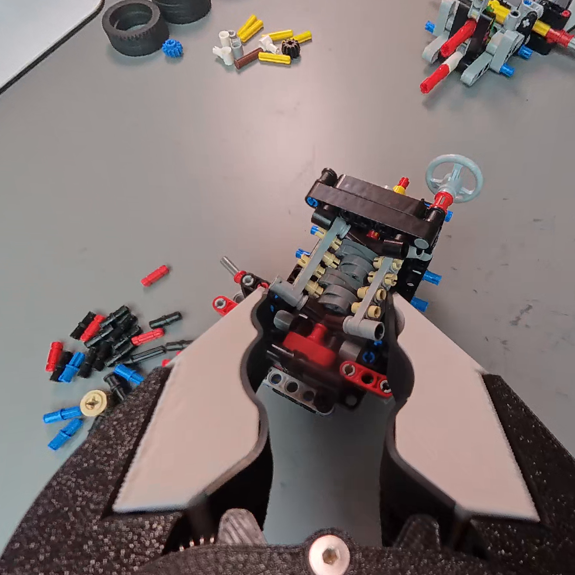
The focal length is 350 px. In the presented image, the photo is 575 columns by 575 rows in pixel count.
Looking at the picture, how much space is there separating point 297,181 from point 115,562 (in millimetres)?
210

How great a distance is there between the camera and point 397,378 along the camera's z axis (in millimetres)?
97

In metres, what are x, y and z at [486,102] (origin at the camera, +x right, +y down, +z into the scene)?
(0.137, -0.123, 0.241)

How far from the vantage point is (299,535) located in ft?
0.464

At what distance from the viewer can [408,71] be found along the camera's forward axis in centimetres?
26.2

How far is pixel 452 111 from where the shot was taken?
0.240 metres

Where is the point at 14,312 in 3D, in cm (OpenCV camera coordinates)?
(-14.6, 1.6, 21.2)

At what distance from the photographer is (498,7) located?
0.785ft

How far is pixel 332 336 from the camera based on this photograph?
0.146m

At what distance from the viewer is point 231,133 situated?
0.835 ft

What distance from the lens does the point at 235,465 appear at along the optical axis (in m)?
0.066

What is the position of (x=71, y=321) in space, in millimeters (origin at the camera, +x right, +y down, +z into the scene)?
(-114, 21, 205)

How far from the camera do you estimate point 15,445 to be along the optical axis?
0.583 ft
